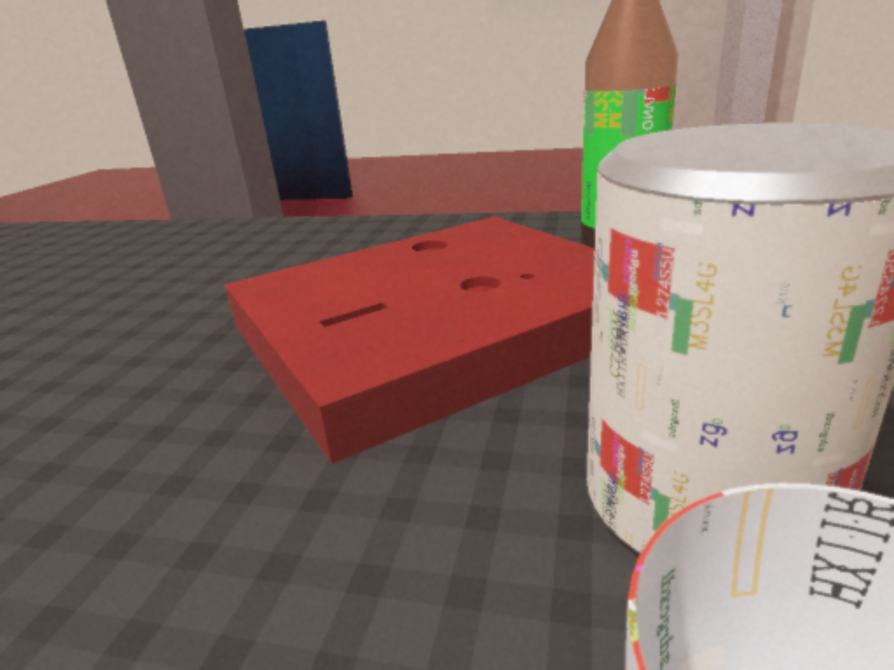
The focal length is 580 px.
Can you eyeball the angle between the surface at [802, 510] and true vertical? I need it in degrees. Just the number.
1

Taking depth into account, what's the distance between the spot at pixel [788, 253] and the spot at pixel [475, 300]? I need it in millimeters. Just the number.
174

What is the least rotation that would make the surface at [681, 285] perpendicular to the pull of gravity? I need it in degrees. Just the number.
90

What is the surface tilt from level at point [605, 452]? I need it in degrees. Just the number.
90

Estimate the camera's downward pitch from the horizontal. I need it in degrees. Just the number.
26

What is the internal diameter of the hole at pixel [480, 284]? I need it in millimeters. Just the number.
21

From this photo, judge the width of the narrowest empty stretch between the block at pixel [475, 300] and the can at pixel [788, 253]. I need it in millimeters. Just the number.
54

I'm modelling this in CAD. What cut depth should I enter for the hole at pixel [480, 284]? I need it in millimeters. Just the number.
6

